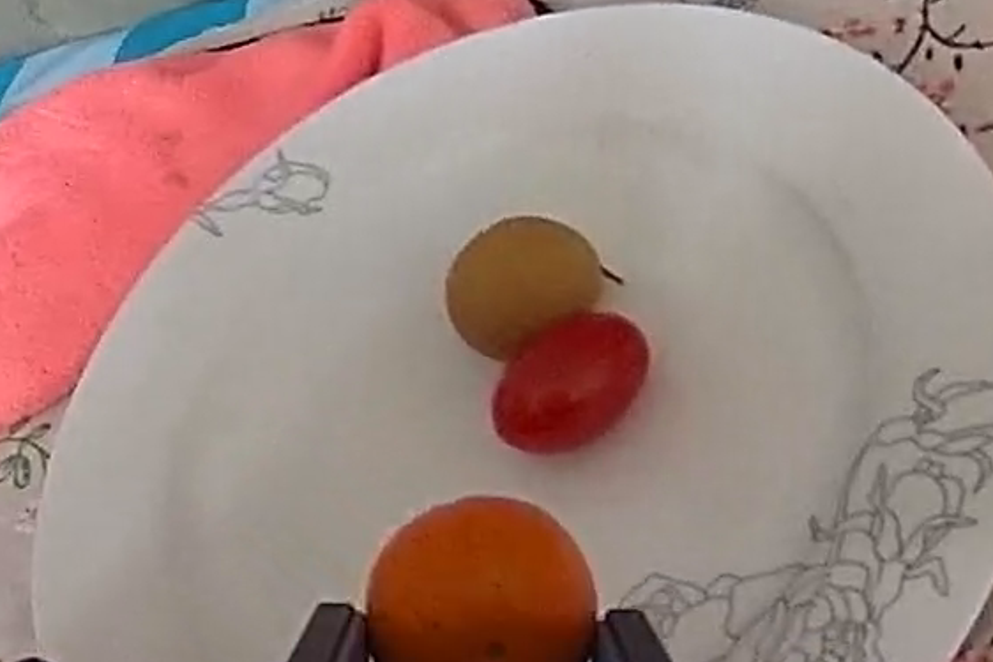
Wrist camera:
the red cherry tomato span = 1.2 inches
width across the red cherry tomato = 0.9 inches
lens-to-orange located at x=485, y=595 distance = 5.4 inches
